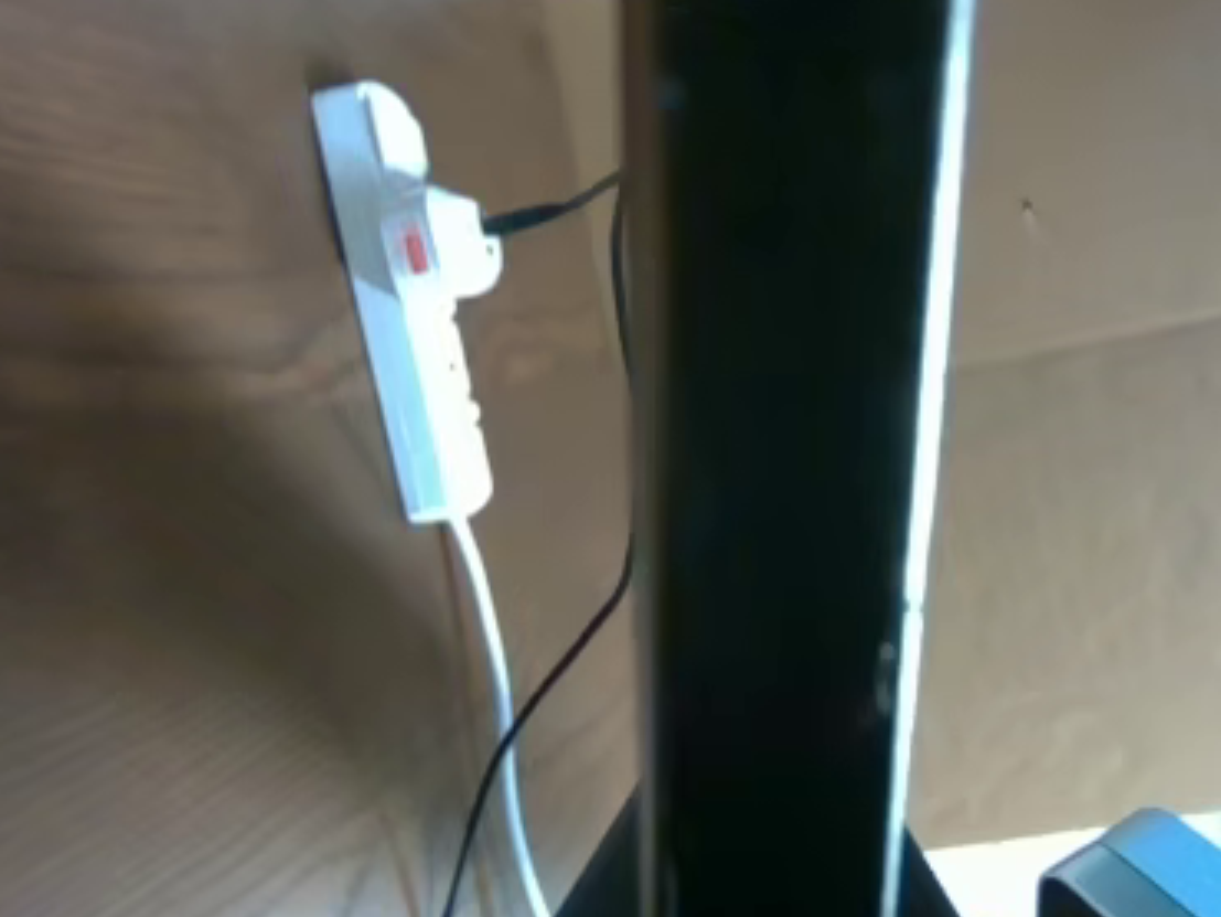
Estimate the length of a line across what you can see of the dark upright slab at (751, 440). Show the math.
True span ≈ 1.4 cm
Endpoints: (640, 440), (938, 440)
Apparent span = 938 - 640 = 298 px
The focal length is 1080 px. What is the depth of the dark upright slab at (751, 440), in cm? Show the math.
Distance = focal length · true span / apparent span = 1080 · 1.4 / 298 = 5.1 cm
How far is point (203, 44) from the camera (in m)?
0.424
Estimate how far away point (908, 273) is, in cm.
4.6
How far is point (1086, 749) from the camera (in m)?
0.953
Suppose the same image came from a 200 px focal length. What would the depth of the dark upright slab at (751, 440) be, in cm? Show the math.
Distance = focal length · true span / apparent span = 200 · 1.4 / 298 = 0.9 cm
